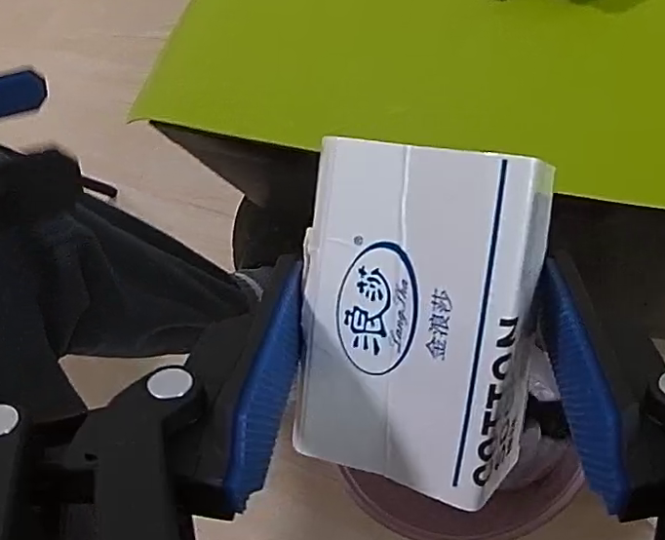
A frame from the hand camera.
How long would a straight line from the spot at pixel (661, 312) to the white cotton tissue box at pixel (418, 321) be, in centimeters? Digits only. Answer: 41.5
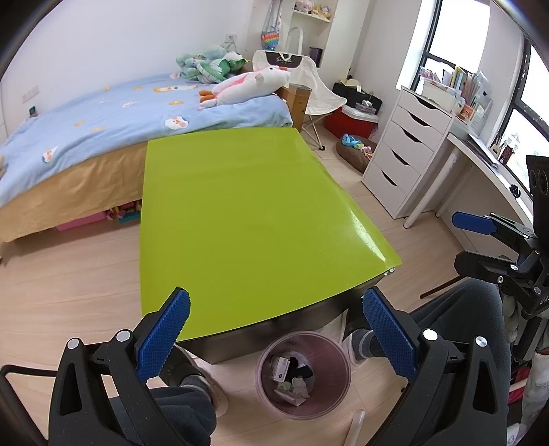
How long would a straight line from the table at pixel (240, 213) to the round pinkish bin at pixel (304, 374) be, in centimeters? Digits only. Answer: 48.7
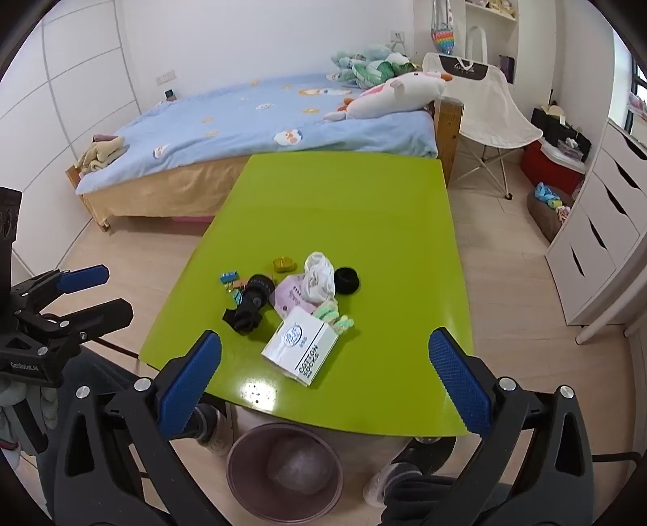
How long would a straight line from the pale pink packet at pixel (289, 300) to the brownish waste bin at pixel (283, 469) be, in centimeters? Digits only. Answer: 45.9
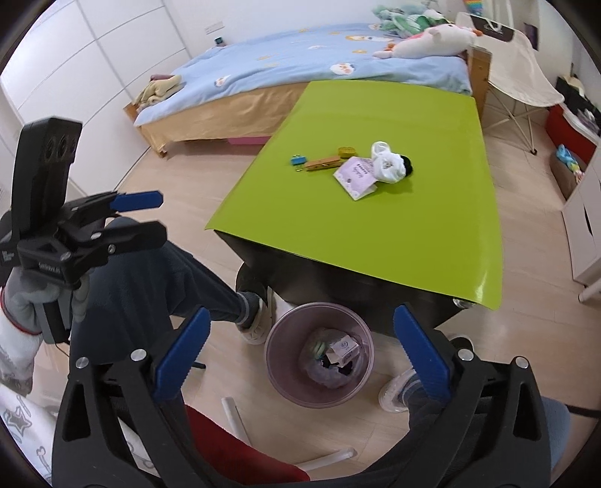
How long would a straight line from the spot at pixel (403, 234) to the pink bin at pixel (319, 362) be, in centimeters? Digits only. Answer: 41.6
